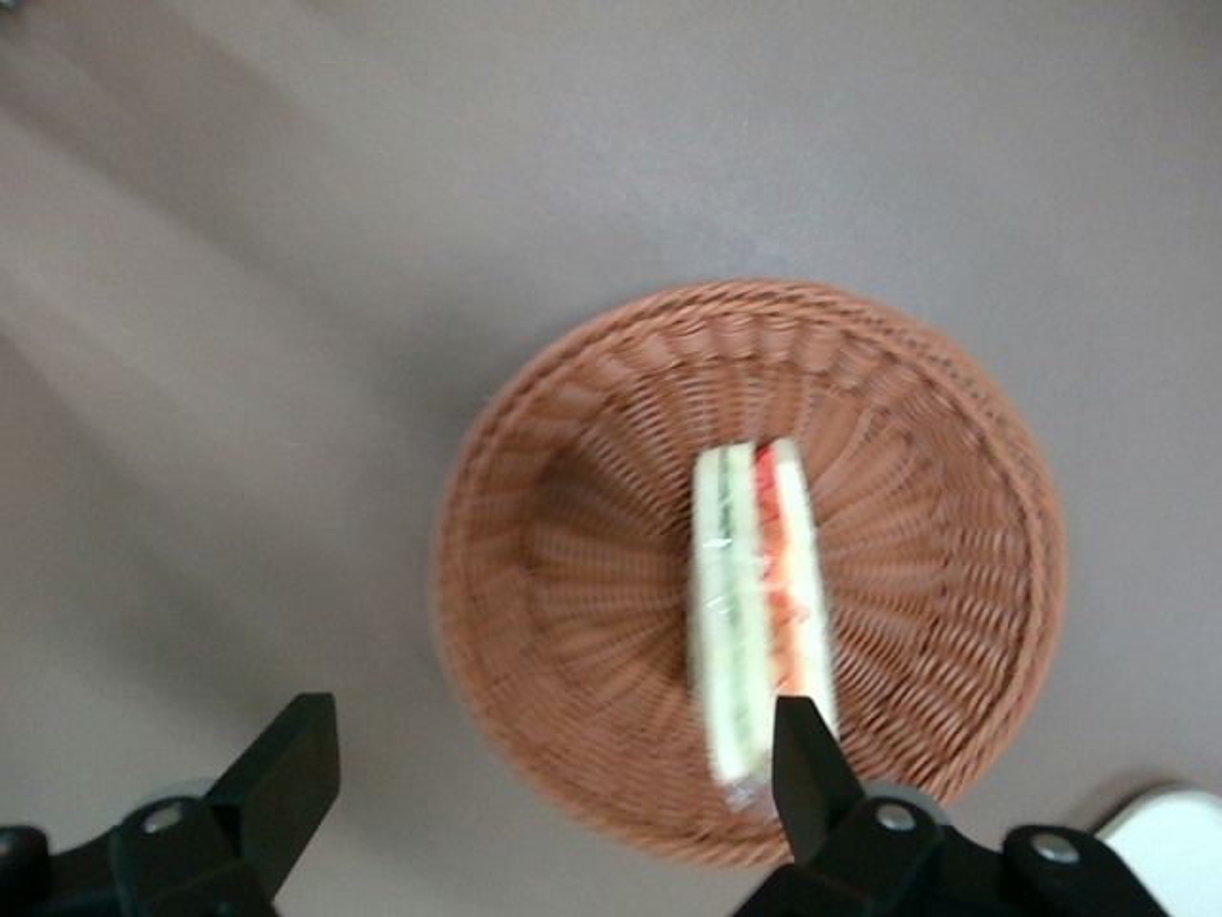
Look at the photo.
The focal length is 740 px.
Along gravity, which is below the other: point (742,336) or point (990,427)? point (742,336)
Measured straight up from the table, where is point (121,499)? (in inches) about 0.0 inches
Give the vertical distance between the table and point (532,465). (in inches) about 0.9 inches
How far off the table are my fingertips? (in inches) about 9.2 inches
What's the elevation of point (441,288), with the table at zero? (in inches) about 0.0 inches
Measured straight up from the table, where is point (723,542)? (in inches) about 2.8 inches
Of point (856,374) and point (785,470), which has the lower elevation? point (856,374)
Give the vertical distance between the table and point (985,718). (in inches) about 2.1 inches
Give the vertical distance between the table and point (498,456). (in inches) about 1.8 inches
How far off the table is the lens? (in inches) about 15.0 inches
